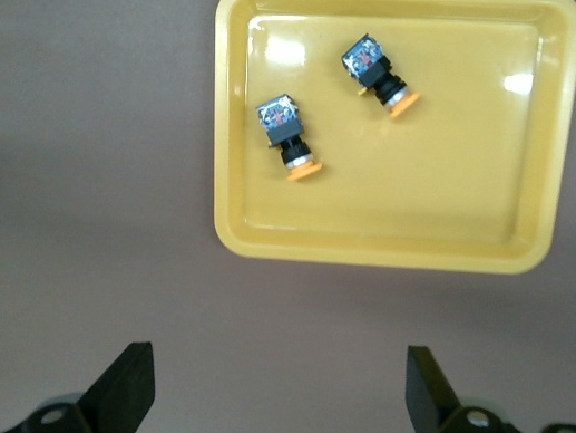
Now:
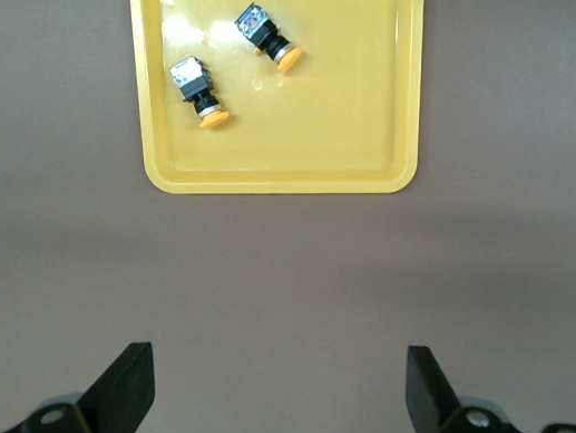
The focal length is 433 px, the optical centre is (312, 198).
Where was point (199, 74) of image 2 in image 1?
[292, 116]
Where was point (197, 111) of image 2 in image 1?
[285, 160]
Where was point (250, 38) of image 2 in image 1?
[359, 77]
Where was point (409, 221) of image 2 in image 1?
[528, 307]
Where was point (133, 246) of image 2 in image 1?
[188, 310]
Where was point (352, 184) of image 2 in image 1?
[466, 261]
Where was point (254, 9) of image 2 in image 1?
[367, 42]
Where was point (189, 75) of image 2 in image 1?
[280, 117]
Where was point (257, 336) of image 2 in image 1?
[327, 427]
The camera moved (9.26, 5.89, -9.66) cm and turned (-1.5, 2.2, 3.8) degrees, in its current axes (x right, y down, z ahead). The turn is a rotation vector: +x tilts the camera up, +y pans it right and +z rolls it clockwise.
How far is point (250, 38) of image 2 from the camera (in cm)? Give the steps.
Match in image 1: (359, 77)
Lens distortion: small
Corrected for the turn = (359, 77) rotated by (1.5, -2.2, -3.8) degrees = (334, 63)
Parallax in x = 334 - 250 = 84 px
Pixels from centre = 334 - 312 = 22 px
Depth = (focal length * move right - pixels from centre * move ahead) / parallax = (433 * 9.26 - 22 * (-9.66)) / 84 = (4009.58 - (-212.52)) / 84 = 4222.1 / 84 = 50.3 cm
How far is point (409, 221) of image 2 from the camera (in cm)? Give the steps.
Match in image 1: (528, 307)
Lens distortion: small
Corrected for the turn = (528, 307) rotated by (1.5, -2.2, -3.8) degrees = (513, 280)
Parallax in x = 513 - 409 = 104 px
Pixels from centre = 513 - 312 = 201 px
Depth = (focal length * move right - pixels from centre * move ahead) / parallax = (433 * 9.26 - 201 * (-9.66)) / 104 = (4009.58 - (-1941.66)) / 104 = 5951.24 / 104 = 57.2 cm
